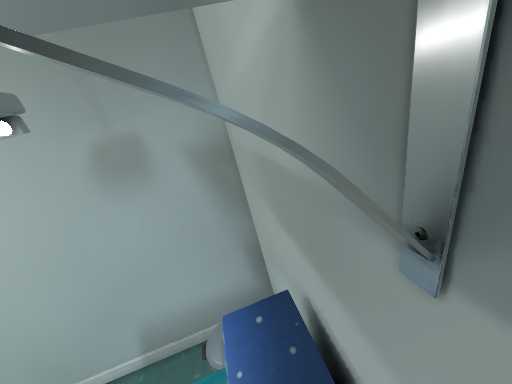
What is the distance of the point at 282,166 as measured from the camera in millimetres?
320

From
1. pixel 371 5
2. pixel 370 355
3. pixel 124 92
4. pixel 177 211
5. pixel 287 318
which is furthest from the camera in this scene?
pixel 177 211

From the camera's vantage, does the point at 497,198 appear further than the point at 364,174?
No

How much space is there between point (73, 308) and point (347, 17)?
5.433 ft

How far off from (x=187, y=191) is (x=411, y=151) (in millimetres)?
1043

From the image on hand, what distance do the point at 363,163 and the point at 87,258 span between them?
1365 mm

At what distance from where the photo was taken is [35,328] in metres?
1.09

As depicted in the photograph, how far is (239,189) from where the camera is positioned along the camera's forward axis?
43.75 inches

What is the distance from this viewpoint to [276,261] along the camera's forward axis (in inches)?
29.88

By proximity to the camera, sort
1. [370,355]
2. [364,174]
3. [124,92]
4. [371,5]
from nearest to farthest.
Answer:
[371,5], [364,174], [370,355], [124,92]

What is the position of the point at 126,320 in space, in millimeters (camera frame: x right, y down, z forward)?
(-808, 802, 1219)

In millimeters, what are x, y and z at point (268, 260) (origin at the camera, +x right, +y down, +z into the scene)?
(68, 371, 1059)

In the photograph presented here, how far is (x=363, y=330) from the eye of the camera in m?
0.23

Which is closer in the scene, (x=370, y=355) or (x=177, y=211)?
(x=370, y=355)

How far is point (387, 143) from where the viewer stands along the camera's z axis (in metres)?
0.12

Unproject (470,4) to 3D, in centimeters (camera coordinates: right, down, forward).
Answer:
(7.0, -6.1, 6.4)

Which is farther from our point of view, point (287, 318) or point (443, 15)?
point (287, 318)

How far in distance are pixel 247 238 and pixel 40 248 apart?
1.04 m

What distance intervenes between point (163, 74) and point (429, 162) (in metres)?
1.02

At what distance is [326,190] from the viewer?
20.5 centimetres

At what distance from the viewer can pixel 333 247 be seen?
232 mm

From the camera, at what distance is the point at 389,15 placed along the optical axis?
9.3cm

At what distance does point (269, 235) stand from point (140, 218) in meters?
0.73
